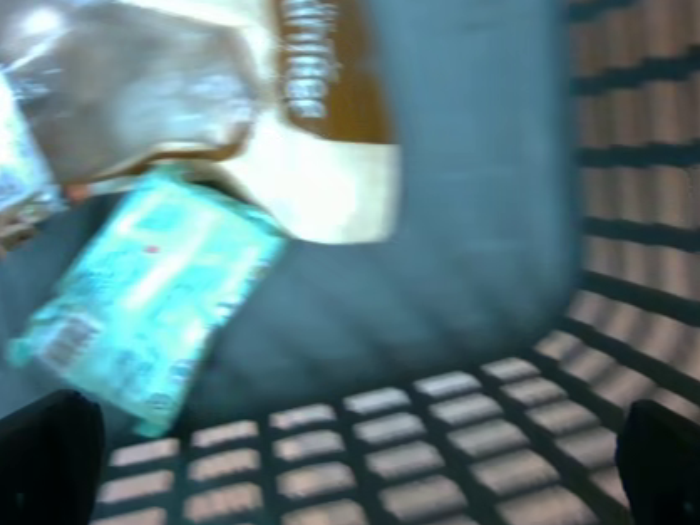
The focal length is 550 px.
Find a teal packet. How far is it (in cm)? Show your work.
Pixel: (159, 280)
Edge pixels: (83, 254), (212, 335)
Apparent span = sqrt((212 - 83)**2 + (335 - 254)**2) = 152 px
Real span ~ 6.4 cm
Depth = focal length * real span / apparent span = 550 * 6.4 / 152 = 23.2 cm
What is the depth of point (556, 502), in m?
0.184
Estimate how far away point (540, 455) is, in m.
0.208
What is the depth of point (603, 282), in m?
0.272
